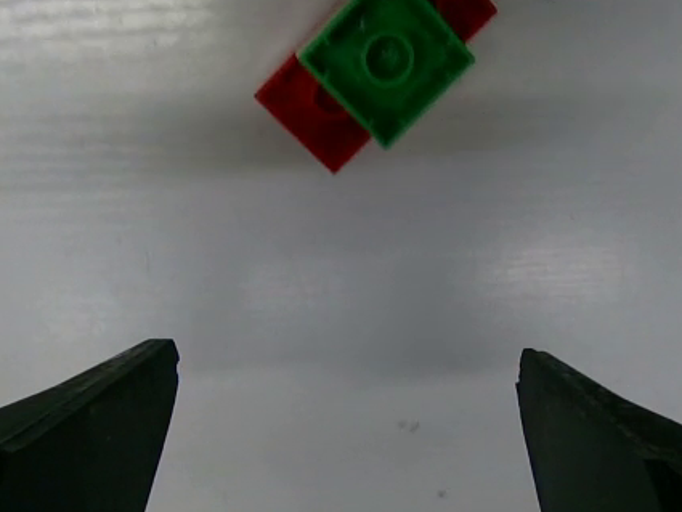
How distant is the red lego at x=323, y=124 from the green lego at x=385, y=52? 2.9 cm
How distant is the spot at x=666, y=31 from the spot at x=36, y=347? 23.3 cm
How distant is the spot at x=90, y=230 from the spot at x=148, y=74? 5.3 cm
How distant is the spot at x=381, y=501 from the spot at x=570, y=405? 17.2 cm
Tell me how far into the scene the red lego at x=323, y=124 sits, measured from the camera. 17.9 cm
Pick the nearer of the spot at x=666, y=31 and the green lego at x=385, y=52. The green lego at x=385, y=52
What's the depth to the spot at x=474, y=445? 25.4 cm
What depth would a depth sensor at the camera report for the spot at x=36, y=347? 21.7 cm
